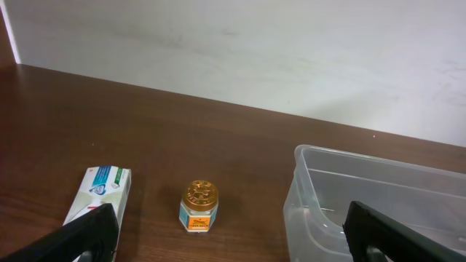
How close are the fingertips to the box at (105, 184), distance-wise (cm)? Round it. Just the number.
=> 23
How far do the fingertips need to slide left or right to match up with the small gold-lidded jar (cm)? Round it. Just the number. Positive means right.
=> -4
After a 8 centimetres push forward along its pointing axis, is the end effector still shy of the small gold-lidded jar?
=> yes
